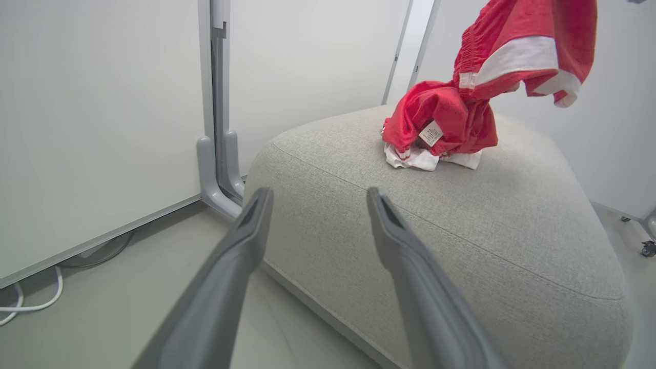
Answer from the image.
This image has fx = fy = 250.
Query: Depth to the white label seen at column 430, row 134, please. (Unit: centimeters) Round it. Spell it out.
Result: thirty-five centimetres
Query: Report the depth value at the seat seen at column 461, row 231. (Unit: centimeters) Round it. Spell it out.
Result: twenty-eight centimetres
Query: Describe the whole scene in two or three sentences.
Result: A crumpled piece of red and white fabric rests on a rounded, light grey upholstered surface, with part of it rising toward the top of the view. White panels with grey frames stand behind it on a pale floor. Two grey gripper fingers reach in from the bottom of the picture.
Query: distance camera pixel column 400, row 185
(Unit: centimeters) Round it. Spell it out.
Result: thirty-three centimetres
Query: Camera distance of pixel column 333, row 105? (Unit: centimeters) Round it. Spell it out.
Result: one hundred six centimetres
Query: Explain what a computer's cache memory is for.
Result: Cache memory keeps frequently used data close to the processor so it can be accessed faster.
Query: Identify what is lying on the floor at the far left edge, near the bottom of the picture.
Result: White cables
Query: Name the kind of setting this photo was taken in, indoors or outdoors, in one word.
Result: Indoors
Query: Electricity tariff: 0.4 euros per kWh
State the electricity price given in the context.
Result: The electricity price is 0.4 euros per kWh.
